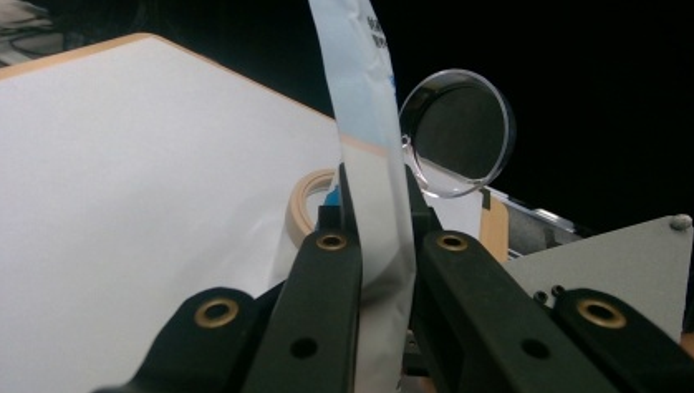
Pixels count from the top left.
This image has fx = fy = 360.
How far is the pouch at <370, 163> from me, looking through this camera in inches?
Around 3 in

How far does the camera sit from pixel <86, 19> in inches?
Around 60 in

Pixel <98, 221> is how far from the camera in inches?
Around 11 in

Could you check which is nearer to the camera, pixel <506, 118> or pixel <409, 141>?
Pixel <506, 118>

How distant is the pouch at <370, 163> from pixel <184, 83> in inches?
Around 17 in

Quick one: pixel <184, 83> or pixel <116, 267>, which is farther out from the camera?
Pixel <184, 83>

